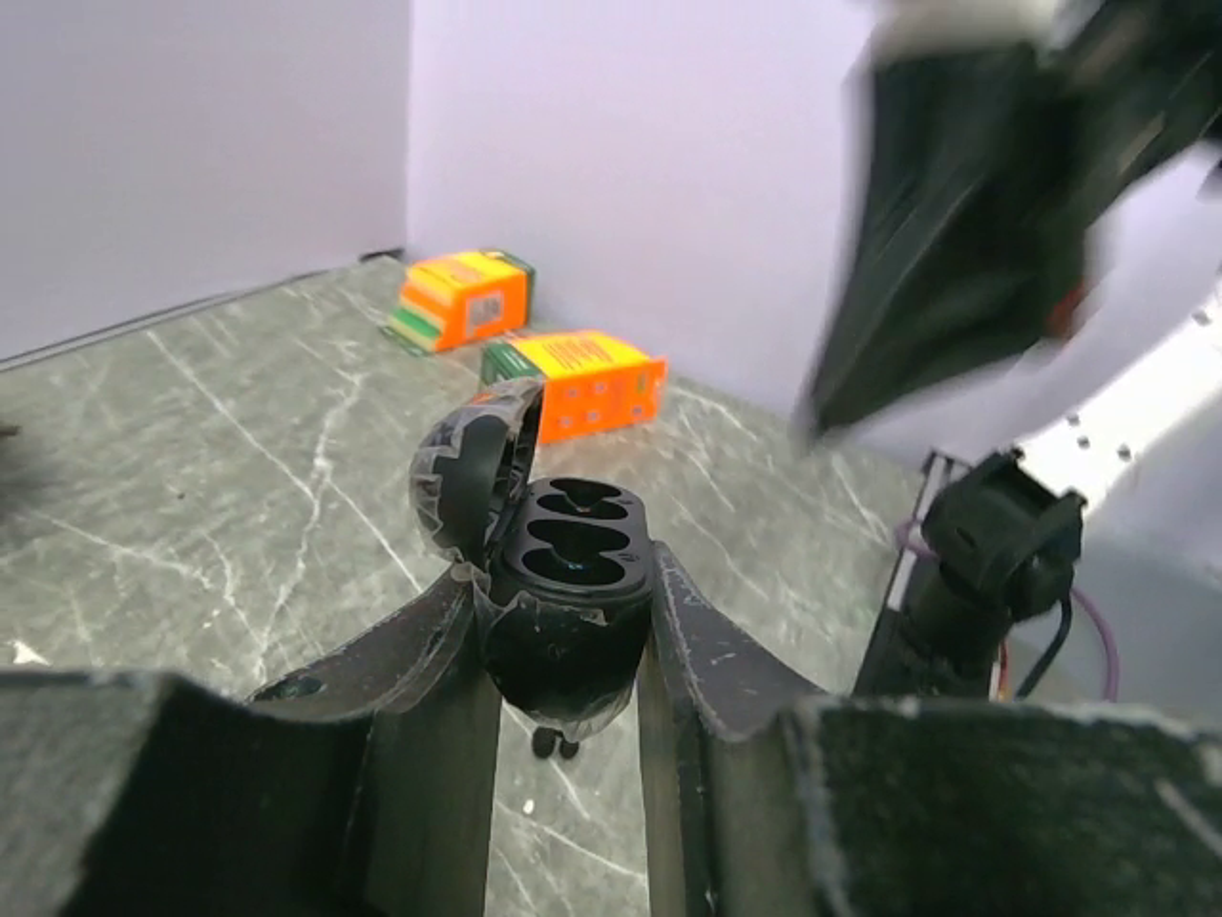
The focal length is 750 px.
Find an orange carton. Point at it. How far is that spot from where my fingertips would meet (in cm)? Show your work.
Where the fingertips would meet: at (578, 552), depth ≈ 14.9 cm
Orange carton: at (600, 383), depth ≈ 66.7 cm
Ahead = object depth − fingertip depth = 66.7 − 14.9 = 51.8 cm
Right of the fingertips ≈ -0.1 cm
Down from the fingertips ≈ -8.9 cm
Straight-line distance = √(ahead² + right² + down²) = √(51.8² + (-0.1)² + (-8.9)²) = 52.6 cm
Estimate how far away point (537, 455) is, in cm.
65.9
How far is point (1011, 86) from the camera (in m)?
0.209
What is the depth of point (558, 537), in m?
0.125
